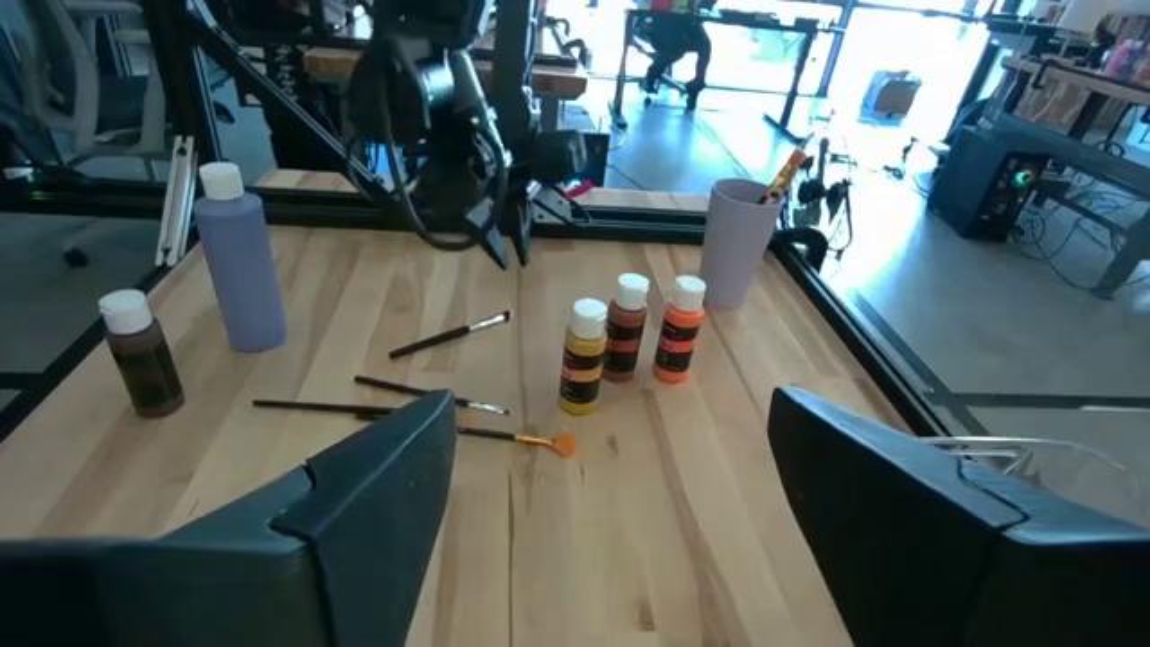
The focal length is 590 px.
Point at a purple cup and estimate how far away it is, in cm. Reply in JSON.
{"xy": [741, 218], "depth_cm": 60.6}
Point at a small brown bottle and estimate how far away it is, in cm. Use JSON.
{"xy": [137, 342], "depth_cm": 41.3}
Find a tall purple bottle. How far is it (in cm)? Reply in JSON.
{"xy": [229, 207], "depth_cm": 45.6}
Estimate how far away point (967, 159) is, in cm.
313.0
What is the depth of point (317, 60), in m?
1.577
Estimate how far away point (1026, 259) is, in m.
2.976
